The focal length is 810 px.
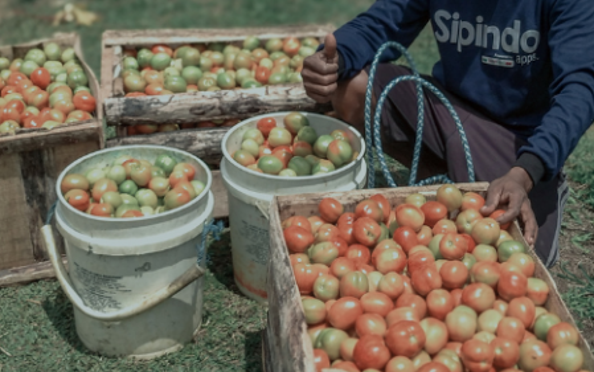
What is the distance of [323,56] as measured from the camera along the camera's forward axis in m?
3.90

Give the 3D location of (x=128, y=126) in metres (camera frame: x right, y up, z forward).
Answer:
(-0.88, 0.31, 4.22)

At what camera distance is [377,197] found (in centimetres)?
331

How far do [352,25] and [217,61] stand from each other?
108 cm

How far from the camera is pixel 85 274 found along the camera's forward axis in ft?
11.4

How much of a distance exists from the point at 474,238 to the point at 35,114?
7.44ft

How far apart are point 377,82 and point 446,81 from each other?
357 millimetres

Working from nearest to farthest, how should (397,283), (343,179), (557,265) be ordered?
(397,283), (343,179), (557,265)

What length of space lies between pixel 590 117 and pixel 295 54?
6.26 feet

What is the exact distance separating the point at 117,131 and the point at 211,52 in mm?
986

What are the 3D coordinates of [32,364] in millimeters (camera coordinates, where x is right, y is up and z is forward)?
(-1214, -818, 3742)

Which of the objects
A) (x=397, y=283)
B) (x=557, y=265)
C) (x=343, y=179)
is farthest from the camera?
(x=557, y=265)

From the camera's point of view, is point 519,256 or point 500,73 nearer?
point 519,256

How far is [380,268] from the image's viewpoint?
3.11 metres

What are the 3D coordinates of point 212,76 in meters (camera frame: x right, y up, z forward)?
(-0.49, 0.63, 4.61)

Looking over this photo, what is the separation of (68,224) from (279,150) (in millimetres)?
1075

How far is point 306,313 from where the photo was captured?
115 inches

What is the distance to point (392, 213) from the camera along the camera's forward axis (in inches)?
133

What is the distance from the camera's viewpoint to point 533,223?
3248mm

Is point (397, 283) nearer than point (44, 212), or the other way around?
point (397, 283)

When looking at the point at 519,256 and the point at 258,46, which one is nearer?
the point at 519,256

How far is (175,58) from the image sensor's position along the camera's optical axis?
4855mm

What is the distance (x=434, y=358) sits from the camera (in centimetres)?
280
